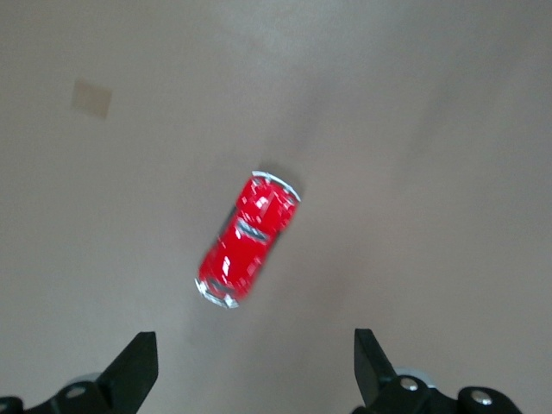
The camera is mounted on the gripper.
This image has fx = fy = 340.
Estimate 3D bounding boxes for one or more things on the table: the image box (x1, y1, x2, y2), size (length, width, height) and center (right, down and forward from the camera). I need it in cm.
- red toy car: [195, 171, 300, 308]; [11.9, 4.5, 2.2]; [-2.6, 3.0, 27.2] cm

